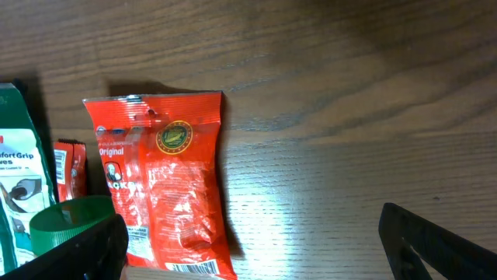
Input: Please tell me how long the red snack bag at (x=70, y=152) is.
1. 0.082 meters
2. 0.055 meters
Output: 2
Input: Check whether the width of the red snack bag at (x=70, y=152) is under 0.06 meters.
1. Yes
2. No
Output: 1
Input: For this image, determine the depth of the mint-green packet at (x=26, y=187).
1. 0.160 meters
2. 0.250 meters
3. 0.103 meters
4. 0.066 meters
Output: 2
